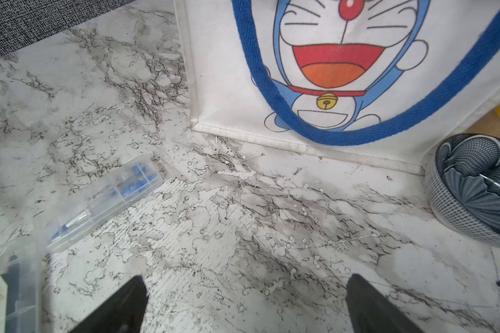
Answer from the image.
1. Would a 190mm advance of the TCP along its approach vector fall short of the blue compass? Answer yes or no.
No
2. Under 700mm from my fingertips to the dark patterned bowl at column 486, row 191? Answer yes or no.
Yes
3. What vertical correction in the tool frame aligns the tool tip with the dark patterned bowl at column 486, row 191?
Down: 33mm
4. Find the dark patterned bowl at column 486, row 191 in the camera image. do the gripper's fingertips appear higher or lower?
Lower
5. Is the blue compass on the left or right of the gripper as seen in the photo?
Left
